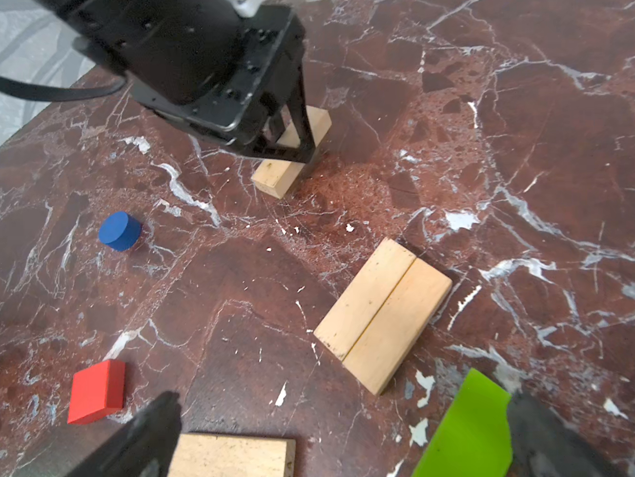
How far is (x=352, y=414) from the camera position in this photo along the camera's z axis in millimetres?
195

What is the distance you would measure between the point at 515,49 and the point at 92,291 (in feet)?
1.357

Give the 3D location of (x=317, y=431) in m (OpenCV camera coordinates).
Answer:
(0.001, 0.104, 0.198)

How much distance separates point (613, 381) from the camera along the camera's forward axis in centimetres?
16.0

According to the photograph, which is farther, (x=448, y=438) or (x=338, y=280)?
(x=338, y=280)

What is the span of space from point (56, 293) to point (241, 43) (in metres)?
0.280

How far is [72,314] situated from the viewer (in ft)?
0.974

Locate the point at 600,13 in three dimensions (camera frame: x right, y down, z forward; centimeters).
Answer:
(24.0, -17.8, 25.2)

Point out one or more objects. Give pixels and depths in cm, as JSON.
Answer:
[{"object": "lime-green bar", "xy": [461, 442], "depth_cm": 14.9}]

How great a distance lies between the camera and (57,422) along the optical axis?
25.7cm

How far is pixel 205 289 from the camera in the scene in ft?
0.867

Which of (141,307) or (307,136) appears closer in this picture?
(307,136)

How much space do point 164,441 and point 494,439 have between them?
0.134m

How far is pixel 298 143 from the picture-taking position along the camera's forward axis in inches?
10.29

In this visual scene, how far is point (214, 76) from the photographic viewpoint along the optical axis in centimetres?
16.1

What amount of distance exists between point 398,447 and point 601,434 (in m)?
0.099

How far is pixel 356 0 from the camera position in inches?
14.45

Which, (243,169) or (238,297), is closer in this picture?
(238,297)
